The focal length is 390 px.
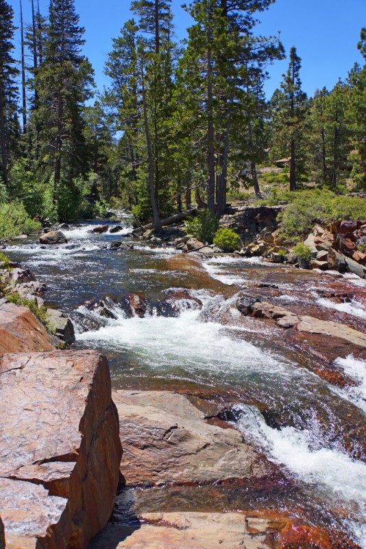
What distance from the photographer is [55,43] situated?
104 ft

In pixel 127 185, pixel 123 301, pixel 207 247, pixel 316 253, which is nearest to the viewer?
pixel 123 301

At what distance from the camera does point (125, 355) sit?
27.1ft

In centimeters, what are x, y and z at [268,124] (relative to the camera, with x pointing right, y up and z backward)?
(736, 1291, -3400)

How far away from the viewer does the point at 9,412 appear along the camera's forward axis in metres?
3.38

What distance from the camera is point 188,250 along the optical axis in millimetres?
21312

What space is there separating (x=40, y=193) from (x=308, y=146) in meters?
25.1

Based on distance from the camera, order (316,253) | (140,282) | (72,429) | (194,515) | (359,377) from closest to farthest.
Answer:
(72,429) → (194,515) → (359,377) → (140,282) → (316,253)

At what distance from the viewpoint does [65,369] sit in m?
3.81

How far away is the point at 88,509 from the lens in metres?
3.31

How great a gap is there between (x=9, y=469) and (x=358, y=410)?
5.56m

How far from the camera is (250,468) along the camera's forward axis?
16.2 feet

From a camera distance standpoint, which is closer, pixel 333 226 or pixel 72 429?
pixel 72 429

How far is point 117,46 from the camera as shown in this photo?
32.4 meters

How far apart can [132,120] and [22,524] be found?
29.6 metres

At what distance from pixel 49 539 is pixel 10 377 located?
1633 mm

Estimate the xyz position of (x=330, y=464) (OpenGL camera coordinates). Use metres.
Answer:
(1.95, -2.52, -5.22)

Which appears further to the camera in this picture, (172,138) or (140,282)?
(172,138)

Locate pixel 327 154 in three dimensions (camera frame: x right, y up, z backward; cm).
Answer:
(1345, 1110, -3659)

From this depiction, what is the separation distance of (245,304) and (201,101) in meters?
16.6

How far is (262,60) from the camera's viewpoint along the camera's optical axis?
77.3 ft

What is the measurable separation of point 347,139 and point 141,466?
122 ft

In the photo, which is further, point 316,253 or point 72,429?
point 316,253
